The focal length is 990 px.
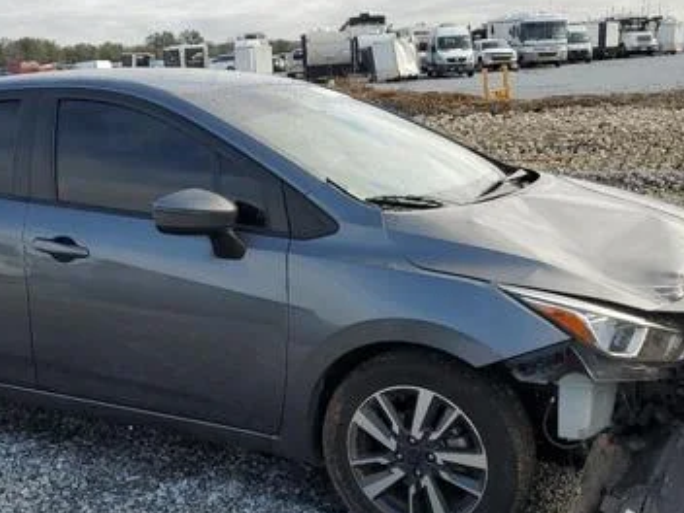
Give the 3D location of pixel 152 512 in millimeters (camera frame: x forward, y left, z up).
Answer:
(3879, 763, -1031)

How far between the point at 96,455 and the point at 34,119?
154 centimetres

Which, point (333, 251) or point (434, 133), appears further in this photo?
point (434, 133)

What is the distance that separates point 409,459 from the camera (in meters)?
3.51

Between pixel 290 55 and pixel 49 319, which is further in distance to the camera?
pixel 290 55

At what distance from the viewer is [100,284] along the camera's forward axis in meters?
3.98

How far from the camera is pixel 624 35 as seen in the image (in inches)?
2815

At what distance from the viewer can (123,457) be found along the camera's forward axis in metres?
4.38

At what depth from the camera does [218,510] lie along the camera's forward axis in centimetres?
390

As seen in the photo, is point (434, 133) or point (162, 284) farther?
point (434, 133)

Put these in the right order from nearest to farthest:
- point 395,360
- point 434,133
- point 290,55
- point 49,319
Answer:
point 395,360, point 49,319, point 434,133, point 290,55

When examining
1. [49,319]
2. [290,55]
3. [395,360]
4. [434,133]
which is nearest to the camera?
[395,360]

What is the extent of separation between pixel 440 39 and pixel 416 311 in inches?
2096

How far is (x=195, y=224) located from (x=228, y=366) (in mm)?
582

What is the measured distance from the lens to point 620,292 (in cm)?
336

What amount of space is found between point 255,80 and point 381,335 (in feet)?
5.79

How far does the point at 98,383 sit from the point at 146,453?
509 mm

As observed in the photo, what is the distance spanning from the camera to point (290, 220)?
372 centimetres

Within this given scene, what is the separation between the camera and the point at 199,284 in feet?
12.4

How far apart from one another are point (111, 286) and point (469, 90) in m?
36.2

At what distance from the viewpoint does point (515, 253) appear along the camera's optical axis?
137 inches

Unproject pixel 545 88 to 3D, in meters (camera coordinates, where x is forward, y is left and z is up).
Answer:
(36.15, -7.10, 5.88)

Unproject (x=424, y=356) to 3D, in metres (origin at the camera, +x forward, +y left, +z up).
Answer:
(3.45, -0.29, -0.35)
